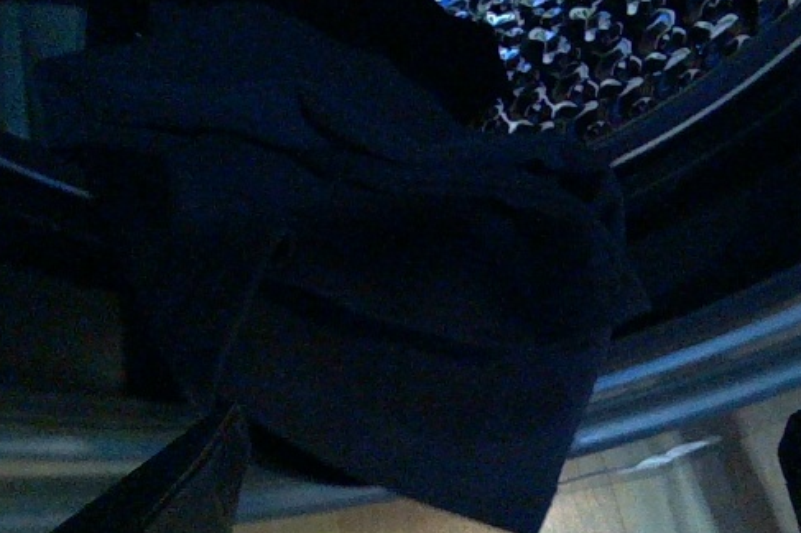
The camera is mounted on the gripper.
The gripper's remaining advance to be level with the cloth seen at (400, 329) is 12 cm.
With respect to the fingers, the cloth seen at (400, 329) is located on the left.
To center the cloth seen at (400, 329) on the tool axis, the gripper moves 3 cm to the left and 6 cm down.
